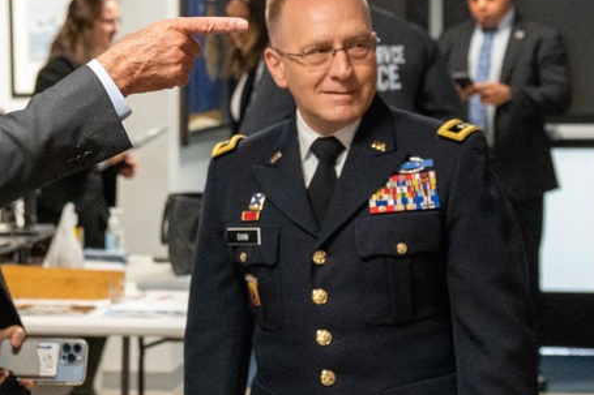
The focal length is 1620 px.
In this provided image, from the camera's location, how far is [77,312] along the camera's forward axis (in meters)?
4.51

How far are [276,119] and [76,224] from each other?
1.19 m

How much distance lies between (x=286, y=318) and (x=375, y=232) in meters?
0.18

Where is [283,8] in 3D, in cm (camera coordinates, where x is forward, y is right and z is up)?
(243, -2, 28)

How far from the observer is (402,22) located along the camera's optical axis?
477cm

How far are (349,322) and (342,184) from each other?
0.67ft

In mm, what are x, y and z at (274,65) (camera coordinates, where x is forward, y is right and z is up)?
(2496, -34, 203)

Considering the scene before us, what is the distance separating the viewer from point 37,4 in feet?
26.5

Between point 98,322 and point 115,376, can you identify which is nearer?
point 98,322

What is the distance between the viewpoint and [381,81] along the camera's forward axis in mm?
4773

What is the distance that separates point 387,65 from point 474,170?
7.96 ft

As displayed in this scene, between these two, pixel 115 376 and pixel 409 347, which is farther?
pixel 115 376

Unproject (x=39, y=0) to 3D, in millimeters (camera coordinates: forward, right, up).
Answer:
(8083, -1292, 991)

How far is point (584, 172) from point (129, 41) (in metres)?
6.81

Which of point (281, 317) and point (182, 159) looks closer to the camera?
point (281, 317)

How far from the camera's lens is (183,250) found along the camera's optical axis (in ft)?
16.3

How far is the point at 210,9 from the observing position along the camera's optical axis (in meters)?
8.69

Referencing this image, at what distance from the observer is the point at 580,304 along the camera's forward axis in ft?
27.3

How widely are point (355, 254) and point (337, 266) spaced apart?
0.10 ft

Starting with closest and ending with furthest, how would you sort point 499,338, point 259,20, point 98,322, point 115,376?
point 499,338 < point 98,322 < point 259,20 < point 115,376

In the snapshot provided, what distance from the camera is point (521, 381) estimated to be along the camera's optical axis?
226 centimetres

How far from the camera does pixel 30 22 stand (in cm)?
810

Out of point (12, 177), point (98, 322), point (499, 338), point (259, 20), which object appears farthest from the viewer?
point (259, 20)
